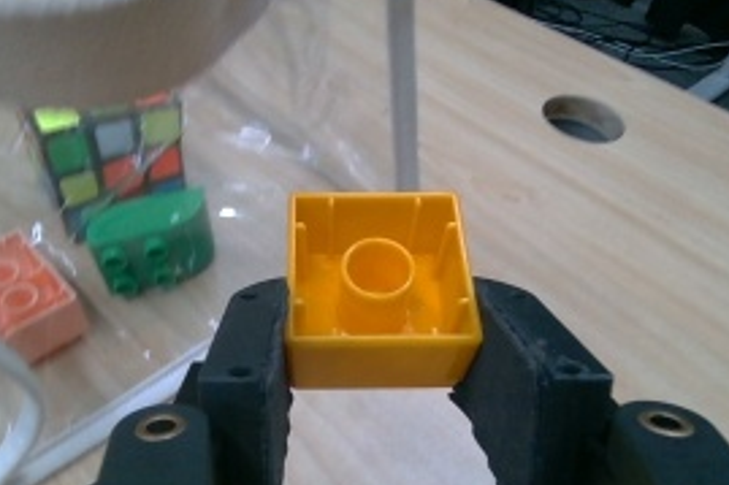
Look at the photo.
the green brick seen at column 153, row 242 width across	4.7 cm
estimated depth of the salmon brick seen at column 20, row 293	21.5 cm
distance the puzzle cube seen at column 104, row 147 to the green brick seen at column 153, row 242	4.5 cm
